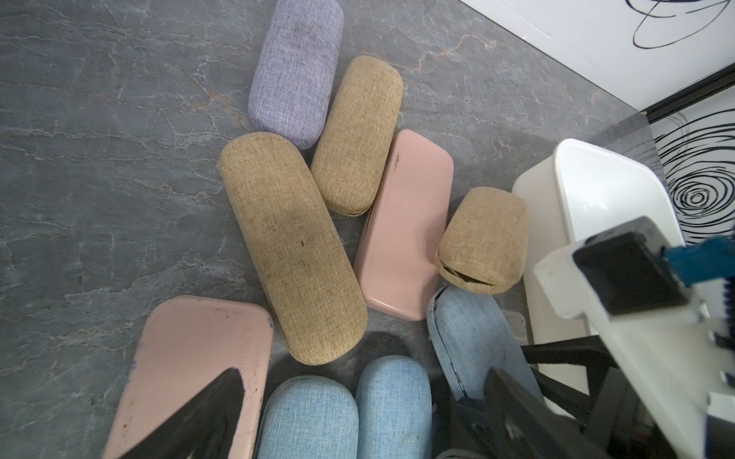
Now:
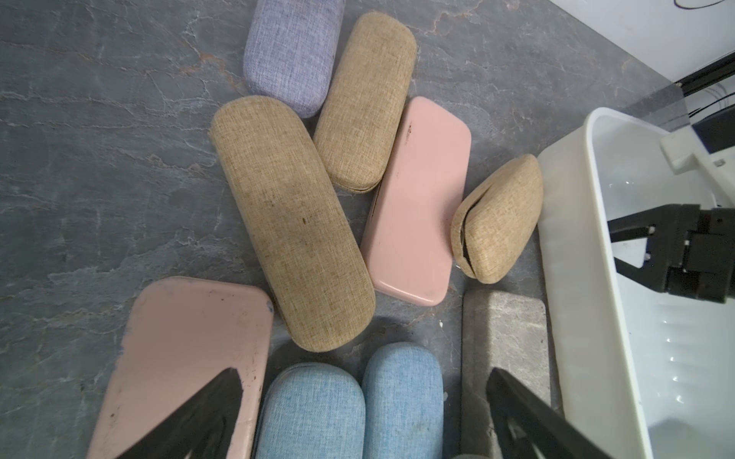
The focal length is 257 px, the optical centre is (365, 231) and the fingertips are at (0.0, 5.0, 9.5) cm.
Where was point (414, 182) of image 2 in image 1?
[402, 207]
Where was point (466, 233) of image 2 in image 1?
[449, 253]
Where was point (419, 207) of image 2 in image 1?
[407, 228]
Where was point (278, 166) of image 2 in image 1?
[280, 194]
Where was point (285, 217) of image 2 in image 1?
[285, 240]
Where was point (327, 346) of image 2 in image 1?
[323, 359]
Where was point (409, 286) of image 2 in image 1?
[399, 302]
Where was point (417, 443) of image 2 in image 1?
[407, 451]
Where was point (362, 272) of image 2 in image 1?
[355, 290]
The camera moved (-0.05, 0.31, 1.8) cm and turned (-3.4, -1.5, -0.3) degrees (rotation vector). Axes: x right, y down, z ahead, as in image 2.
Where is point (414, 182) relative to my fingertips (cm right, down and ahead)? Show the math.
Match in image 1: (402, 207)
Lens distortion: small, but non-square pixels can throw off triangulation
Depth by eye ~ 20.3 cm
Right of the camera ~ 3.9 cm
Down from the camera ~ -3.6 cm
From the fingertips = (right, down, depth) - fingertips = (3.9, -3.6, 20.3) - (0.0, 5.0, 9.5) = (3.9, -8.6, 10.8) cm
Is that point where the fingertips would close? no
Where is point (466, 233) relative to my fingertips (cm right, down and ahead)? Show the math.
Match in image 1: (449, 253)
Lens distortion: small
With the camera's turn undone = (449, 253) rotated by (3.4, 1.5, 0.3) degrees = (456, 238)
Shift in x = 456 - 466 = -10 px
Pixels from centre = 456 - 365 = 91 px
Depth = (focal length * move right - pixels from centre * move ahead) / shift = (257 * (-0.05) - 91 * 1.8) / (-10) = (-12.85 - 163.8) / (-10) = -176.65 / (-10) = 17.7 cm
Right of the camera = (x - centre x) * depth / focal length = (466 - 365) * 17.7 / 257 = 7.0 cm
Down from the camera = (y - centre y) * depth / focal length = (233 - 231) * 17.7 / 257 = 0.1 cm
From the fingertips = (right, down, depth) - fingertips = (7.0, 0.1, 17.7) - (0.0, 5.0, 9.5) = (7.0, -4.9, 8.2) cm
Is that point where the fingertips would close? no
